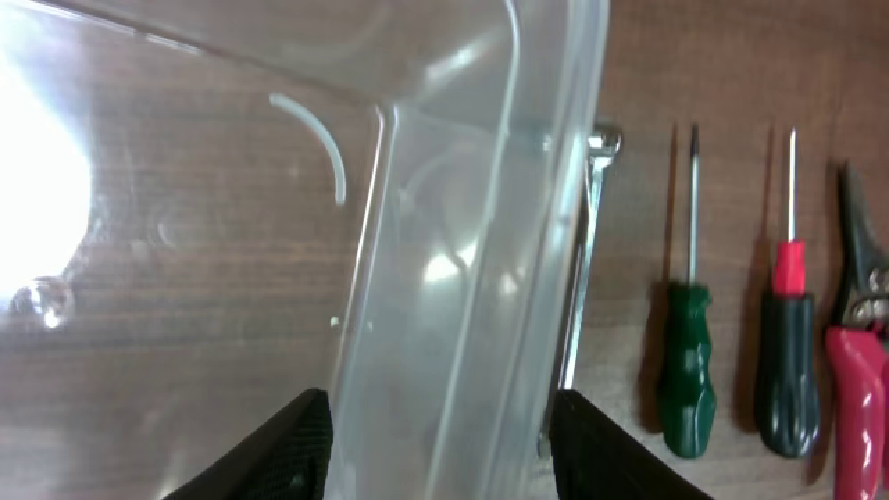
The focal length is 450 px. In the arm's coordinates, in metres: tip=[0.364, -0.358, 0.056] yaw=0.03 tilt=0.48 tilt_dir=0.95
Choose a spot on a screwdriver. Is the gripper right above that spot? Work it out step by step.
Screwdriver: pixel (686, 397)
Where the gripper would land: (388, 331)
Error right in the image ≈ 0.117 m
Error up in the image ≈ -0.032 m
Image right, in the arm's axes = (cos(yaw), sin(yaw)) = (cos(0.03), sin(0.03)) = (1.000, 0.030)
Image up, in the arm's axes = (-sin(yaw), cos(yaw)) = (-0.030, 1.000)
Move = error right * image right + error up * image up = 0.117 * (1.000, 0.030) + (-0.032) * (-0.030, 1.000) = (0.118, -0.028) m
New position = tip + move = (0.364, -0.358) + (0.118, -0.028) = (0.482, -0.386) m
Distance to move = sqrt(0.118^2 + (-0.028)^2) = 0.121 m
Lined up (within 0.02 m)? 0.121 >= 0.02, so no
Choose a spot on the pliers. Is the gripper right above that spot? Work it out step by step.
Pliers: pixel (856, 332)
Where the gripper would land: (388, 331)
Error right in the image ≈ 0.218 m
Error up in the image ≈ -0.013 m
Image right, in the arm's axes = (cos(yaw), sin(yaw)) = (cos(0.03), sin(0.03)) = (1.000, 0.030)
Image up, in the arm's axes = (-sin(yaw), cos(yaw)) = (-0.030, 1.000)
Move = error right * image right + error up * image up = 0.218 * (1.000, 0.030) + (-0.013) * (-0.030, 1.000) = (0.218, -0.006) m
New position = tip + move = (0.364, -0.358) + (0.218, -0.006) = (0.582, -0.364) m
Distance to move = sqrt(0.218^2 + (-0.006)^2) = 0.218 m
Lined up (within 0.02 m)? 0.218 >= 0.02, so no
